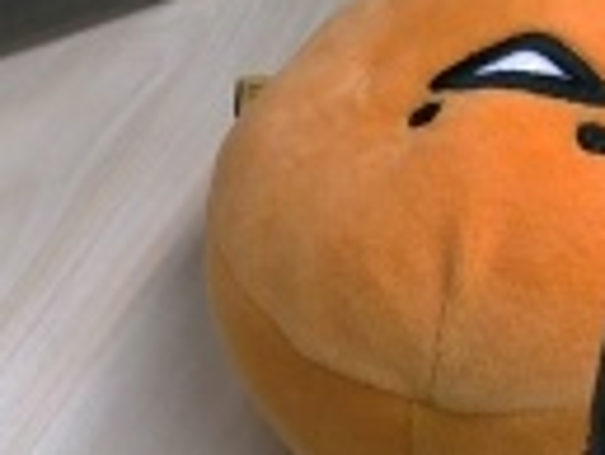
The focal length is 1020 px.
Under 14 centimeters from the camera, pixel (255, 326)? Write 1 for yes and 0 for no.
0
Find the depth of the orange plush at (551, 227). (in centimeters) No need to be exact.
roughly 16 centimeters
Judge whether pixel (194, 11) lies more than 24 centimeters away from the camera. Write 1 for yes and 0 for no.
1
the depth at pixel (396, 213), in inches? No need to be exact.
roughly 6 inches
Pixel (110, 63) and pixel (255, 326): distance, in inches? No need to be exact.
roughly 7 inches
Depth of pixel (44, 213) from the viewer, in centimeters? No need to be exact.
roughly 28 centimeters
